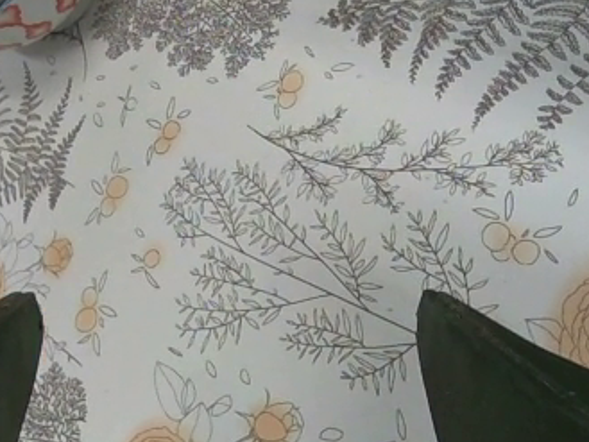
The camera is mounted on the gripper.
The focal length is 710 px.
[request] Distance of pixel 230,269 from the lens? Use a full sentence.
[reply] The depth of pixel 230,269 is 274 millimeters.
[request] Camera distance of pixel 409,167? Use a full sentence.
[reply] From where the picture was taken, pixel 409,167 is about 251 millimeters away.
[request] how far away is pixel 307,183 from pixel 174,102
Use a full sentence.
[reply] Taking depth into account, pixel 174,102 and pixel 307,183 are 83 millimeters apart.
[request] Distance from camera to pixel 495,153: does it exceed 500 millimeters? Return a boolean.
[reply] false
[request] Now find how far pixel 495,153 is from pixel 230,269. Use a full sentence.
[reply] A straight line from pixel 230,269 to pixel 495,153 would be 106 millimeters long.
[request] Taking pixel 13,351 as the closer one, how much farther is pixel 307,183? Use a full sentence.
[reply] Along the optical axis, pixel 307,183 is offset behind pixel 13,351 by 139 millimeters.
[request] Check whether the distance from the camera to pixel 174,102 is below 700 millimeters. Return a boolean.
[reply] true
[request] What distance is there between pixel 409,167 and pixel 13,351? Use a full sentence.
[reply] Going straight from pixel 409,167 to pixel 13,351 covers 159 millimeters.
